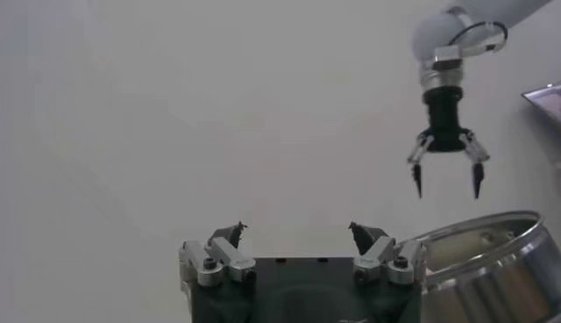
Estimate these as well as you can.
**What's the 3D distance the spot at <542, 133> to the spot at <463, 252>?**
83.7 cm

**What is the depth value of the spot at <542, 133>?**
100.7 cm

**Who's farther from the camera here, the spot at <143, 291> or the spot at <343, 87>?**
the spot at <343, 87>

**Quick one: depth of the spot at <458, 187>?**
85.8 cm

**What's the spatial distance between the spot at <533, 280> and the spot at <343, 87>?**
67.7 cm

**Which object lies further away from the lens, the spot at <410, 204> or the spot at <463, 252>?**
the spot at <410, 204>

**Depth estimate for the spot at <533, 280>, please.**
27.9 cm

